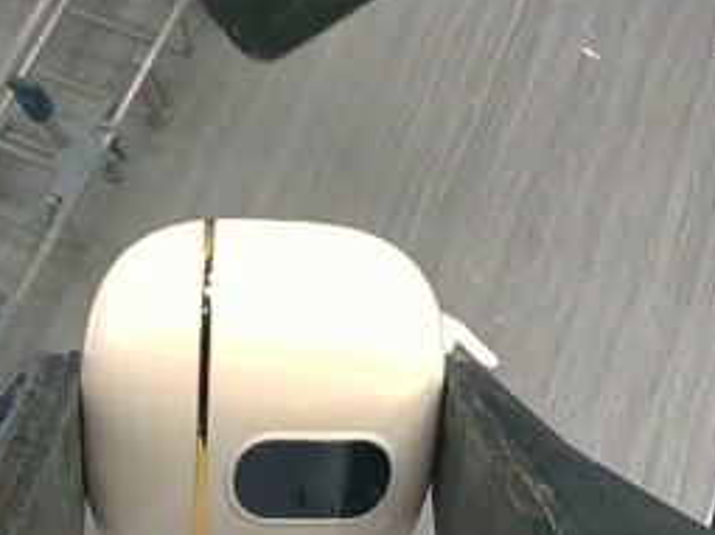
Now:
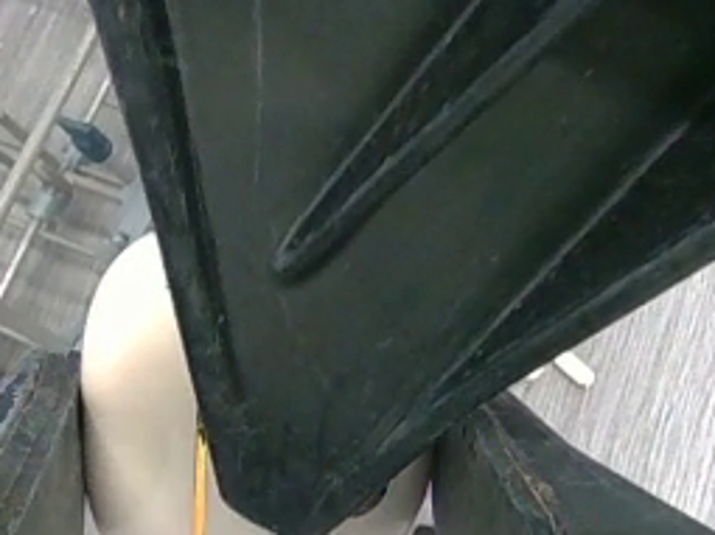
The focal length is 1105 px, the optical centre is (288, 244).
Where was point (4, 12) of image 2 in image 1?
out of view
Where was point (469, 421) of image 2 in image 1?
on the gripper
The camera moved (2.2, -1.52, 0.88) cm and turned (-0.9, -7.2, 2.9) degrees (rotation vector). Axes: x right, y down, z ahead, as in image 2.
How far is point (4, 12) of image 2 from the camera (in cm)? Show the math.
Match in image 1: out of view, so can't triangulate
Depth by eye ≈ 49.6 cm
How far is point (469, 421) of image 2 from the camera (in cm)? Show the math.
Match in image 1: it moves with the camera, so can't triangulate
Depth by eye ≈ 11.7 cm
